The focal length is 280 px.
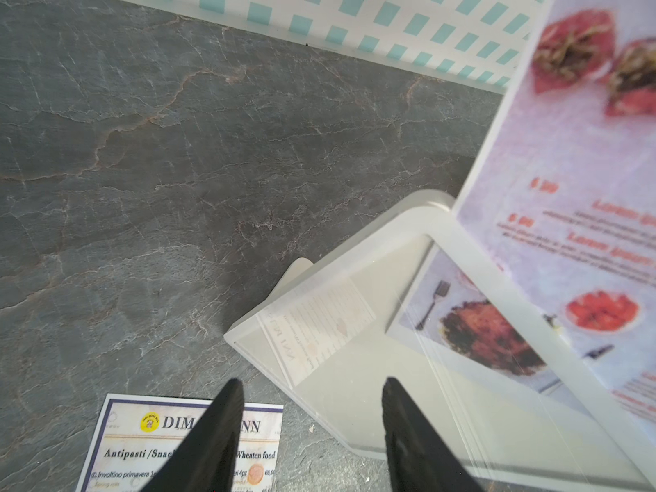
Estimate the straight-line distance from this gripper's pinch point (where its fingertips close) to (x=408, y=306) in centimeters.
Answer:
4.9

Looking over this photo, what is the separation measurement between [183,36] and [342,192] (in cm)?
24.0

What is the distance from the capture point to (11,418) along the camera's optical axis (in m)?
0.172

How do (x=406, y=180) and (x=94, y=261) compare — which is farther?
(x=406, y=180)

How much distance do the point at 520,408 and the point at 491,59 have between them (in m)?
0.622

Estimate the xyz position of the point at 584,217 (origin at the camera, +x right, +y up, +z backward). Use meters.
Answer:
(0.074, 0.008, -0.085)

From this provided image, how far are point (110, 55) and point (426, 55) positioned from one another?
1.581 feet

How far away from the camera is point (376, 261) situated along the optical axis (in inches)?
4.19

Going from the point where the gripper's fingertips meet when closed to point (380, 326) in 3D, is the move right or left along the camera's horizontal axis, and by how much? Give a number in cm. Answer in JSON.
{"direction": "right", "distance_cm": 3.0}

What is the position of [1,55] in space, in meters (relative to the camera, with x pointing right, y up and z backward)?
(-0.274, 0.149, -0.208)

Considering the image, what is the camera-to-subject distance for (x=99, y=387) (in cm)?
19.6

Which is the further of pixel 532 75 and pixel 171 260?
pixel 171 260

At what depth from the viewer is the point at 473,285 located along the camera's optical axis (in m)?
0.102

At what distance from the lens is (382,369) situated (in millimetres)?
151

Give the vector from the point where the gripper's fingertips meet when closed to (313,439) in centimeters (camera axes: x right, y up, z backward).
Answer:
(-0.8, -12.0, -16.4)

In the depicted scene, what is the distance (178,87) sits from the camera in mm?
272

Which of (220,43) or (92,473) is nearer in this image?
(92,473)

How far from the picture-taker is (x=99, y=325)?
20.3cm

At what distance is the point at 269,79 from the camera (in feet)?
1.075

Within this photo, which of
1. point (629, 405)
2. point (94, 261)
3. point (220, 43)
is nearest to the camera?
point (629, 405)

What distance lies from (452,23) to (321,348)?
524 millimetres

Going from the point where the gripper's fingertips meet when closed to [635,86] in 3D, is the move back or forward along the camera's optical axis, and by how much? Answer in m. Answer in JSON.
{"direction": "back", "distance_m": 0.022}

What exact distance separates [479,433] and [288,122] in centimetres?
31.8

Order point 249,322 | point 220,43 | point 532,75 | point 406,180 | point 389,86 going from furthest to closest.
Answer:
1. point 389,86
2. point 406,180
3. point 220,43
4. point 249,322
5. point 532,75

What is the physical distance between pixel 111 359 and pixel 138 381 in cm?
2.6

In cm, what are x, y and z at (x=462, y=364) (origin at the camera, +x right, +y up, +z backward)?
(6.0, -5.0, -12.9)

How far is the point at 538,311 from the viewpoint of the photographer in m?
0.102
